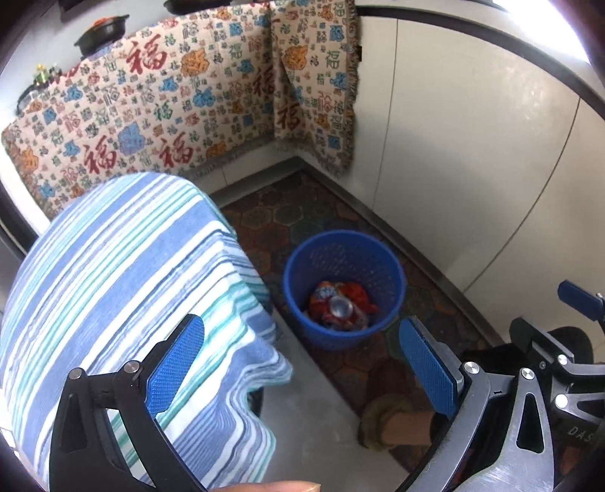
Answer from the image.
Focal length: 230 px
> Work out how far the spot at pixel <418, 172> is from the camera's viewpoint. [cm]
Around 53.1 cm.
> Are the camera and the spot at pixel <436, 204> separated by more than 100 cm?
Nope
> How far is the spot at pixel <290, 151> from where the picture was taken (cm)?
98.1 cm.
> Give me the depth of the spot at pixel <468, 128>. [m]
Depth: 0.340 m.
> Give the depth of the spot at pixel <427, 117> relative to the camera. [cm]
Close to 41.5 cm.
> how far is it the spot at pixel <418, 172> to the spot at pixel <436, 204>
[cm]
About 9.7 cm.
